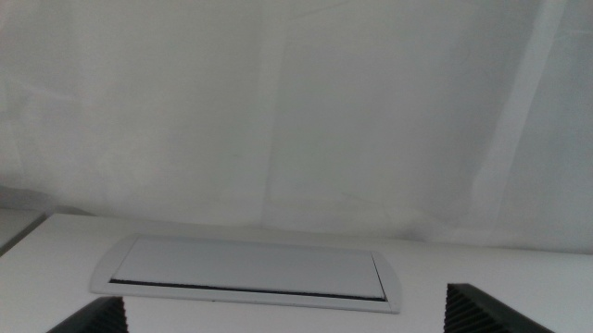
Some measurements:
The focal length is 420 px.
In this picture, how far from the camera is the panel at pixel (248, 271)?
A: 26.5 centimetres
B: 159.7 centimetres
C: 87.8 centimetres
D: 48.2 centimetres
D: 48.2 centimetres
How far from the camera would you say pixel (540, 140) is?
A: 26.6 centimetres
B: 13.0 centimetres
C: 54.5 centimetres
C: 54.5 centimetres
Quick one: depth of pixel (27, 255)?
A: 47.7 centimetres
B: 33.4 centimetres
C: 23.4 centimetres
D: 16.4 centimetres
A: 47.7 centimetres
What is the depth value of pixel (338, 250)?
A: 86.3 centimetres
B: 54.5 centimetres
B: 54.5 centimetres
How far away from the viewer does pixel (270, 155) sit?
A: 54.4 centimetres
B: 26.9 centimetres
A: 54.4 centimetres
From where this photo was taken, how far away is pixel (419, 168)?
A: 28.2 centimetres
B: 14.3 centimetres
C: 55.8 centimetres
D: 110.3 centimetres
C: 55.8 centimetres
